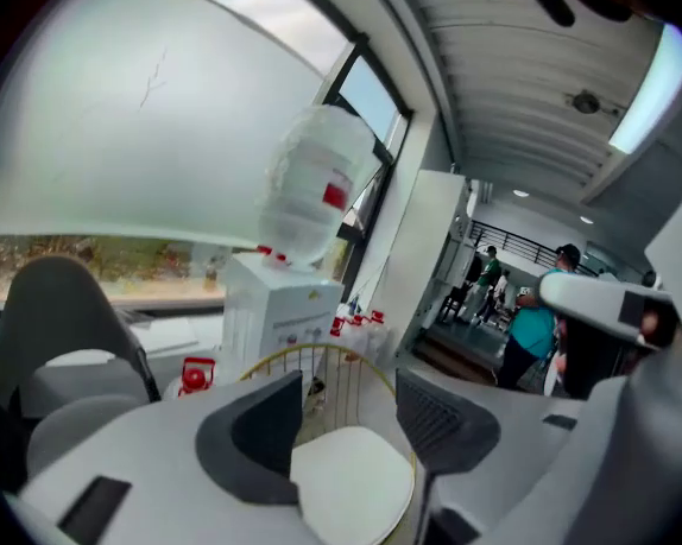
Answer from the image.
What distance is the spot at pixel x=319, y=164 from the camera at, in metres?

0.40 m

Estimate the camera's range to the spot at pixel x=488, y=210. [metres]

5.45 m

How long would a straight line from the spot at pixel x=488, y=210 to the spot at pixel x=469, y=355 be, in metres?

6.40 m

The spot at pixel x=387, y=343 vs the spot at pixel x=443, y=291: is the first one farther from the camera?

nope

